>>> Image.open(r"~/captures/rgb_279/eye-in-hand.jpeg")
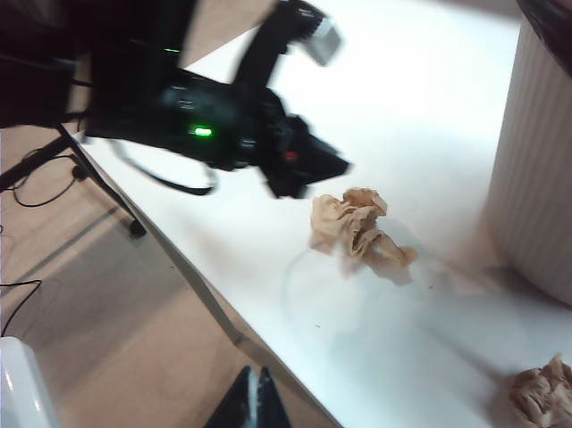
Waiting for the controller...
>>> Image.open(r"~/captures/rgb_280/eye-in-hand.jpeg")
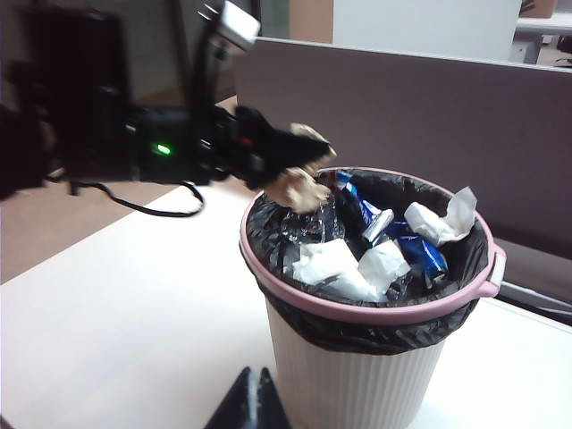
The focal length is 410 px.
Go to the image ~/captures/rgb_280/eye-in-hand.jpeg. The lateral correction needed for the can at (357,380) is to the right.
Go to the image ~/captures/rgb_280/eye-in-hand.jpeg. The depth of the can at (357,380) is 15 inches.
